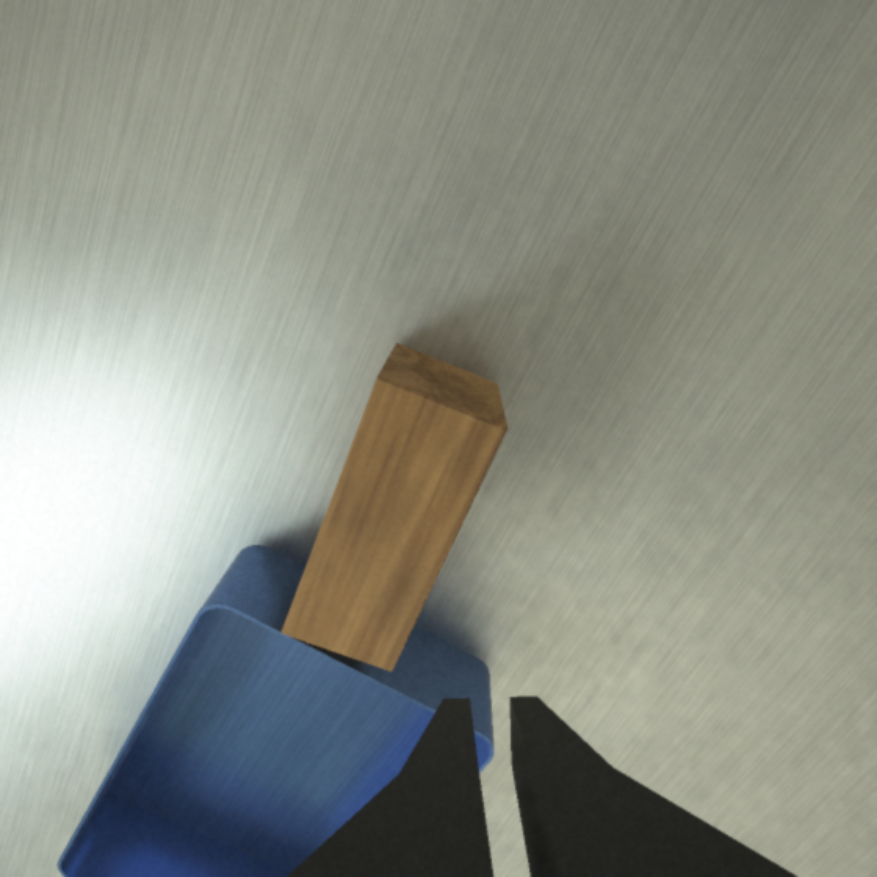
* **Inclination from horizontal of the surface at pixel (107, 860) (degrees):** 90°
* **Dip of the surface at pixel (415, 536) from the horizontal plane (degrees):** 0°
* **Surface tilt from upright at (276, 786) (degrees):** 90°
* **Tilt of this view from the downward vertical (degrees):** 20°
